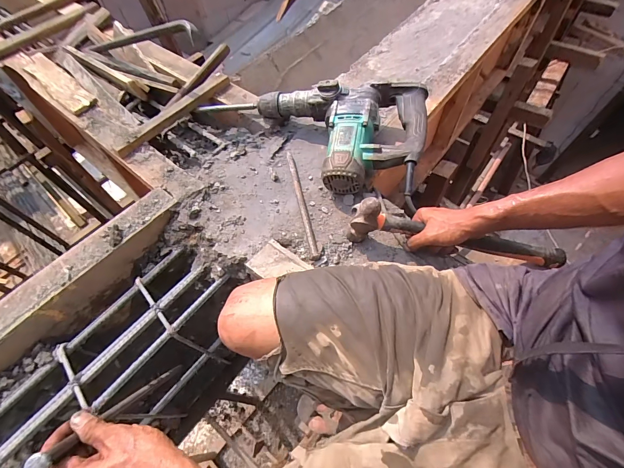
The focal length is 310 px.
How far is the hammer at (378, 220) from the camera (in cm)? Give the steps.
Edge pixels: (349, 221), (565, 251)
Physical span parallel to the image plane ~ 36.7 cm
Span in pixels = sqrt((565 - 349)**2 + (251 - 221)**2) = 218 px
Distance from the camera = focal length * physical span / span in pixels = 310 * 36.7 / 218 = 52.2 cm
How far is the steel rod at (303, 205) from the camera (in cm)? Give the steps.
Edge pixels: (291, 152), (316, 260)
Physical span parallel to the image plane ~ 22.1 cm
Span in pixels = sqrt((316 - 291)**2 + (260 - 152)**2) = 111 px
Distance from the camera = focal length * physical span / span in pixels = 310 * 22.1 / 111 = 61.7 cm
